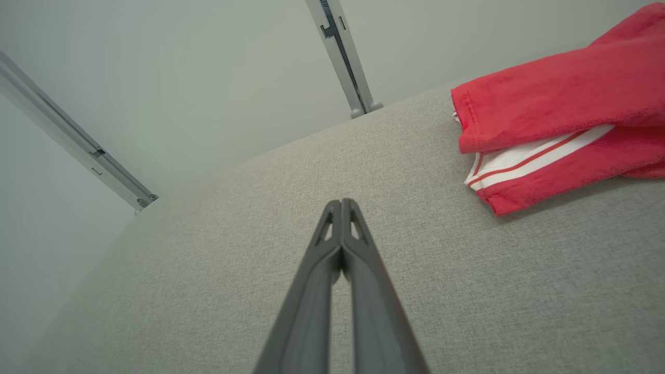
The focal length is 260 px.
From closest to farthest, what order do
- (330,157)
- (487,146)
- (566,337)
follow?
1. (566,337)
2. (487,146)
3. (330,157)

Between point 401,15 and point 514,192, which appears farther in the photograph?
point 401,15

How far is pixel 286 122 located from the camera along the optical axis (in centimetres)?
92.0

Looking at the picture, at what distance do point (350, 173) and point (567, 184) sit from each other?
22.5 cm

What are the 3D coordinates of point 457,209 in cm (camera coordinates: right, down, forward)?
(12.2, 2.3, 24.7)

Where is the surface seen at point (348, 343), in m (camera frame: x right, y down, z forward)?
(0.014, 0.129, 0.208)

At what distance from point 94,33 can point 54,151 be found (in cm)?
41.7

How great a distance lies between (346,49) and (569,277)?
76.4 centimetres

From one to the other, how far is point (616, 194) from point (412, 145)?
0.201m

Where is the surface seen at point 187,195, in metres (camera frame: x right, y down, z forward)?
(-0.321, 0.022, 0.568)

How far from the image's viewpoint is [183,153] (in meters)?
1.031

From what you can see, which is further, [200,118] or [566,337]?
[200,118]

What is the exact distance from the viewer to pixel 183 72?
0.825m

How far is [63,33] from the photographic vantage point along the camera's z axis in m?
0.744

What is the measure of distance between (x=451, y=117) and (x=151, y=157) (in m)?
1.149

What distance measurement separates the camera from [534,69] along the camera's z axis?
0.254 m

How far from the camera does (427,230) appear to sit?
245mm

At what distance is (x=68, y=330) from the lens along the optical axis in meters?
0.392

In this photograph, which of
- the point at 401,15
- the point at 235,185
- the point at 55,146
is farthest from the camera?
the point at 55,146

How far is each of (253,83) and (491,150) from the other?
2.568ft

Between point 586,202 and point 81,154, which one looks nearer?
point 586,202

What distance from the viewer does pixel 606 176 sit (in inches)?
7.65

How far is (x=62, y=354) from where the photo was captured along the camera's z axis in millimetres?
354
